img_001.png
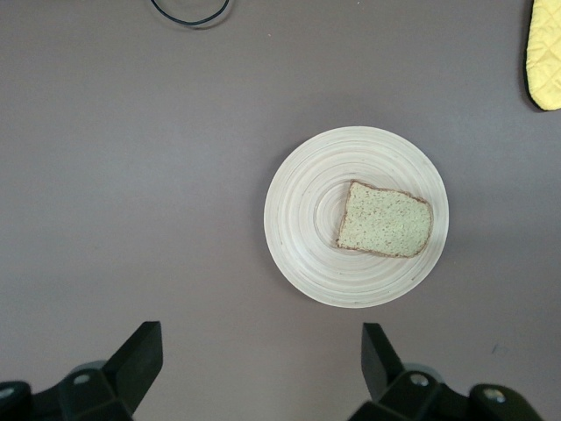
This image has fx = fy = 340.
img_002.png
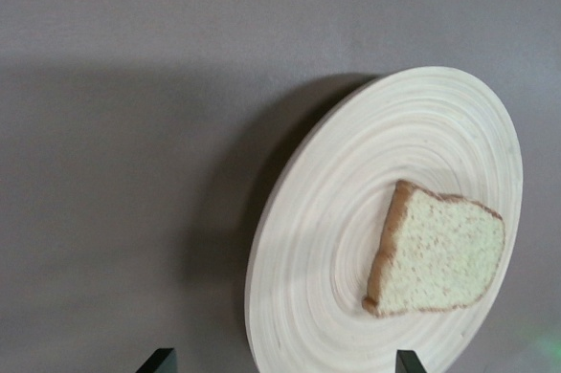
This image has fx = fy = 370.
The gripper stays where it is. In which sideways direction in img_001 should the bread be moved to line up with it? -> left
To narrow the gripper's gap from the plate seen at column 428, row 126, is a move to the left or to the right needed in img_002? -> right
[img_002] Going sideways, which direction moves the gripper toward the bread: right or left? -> right
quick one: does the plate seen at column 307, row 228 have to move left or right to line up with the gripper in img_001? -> left
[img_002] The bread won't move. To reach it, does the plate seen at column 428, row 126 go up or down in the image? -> down
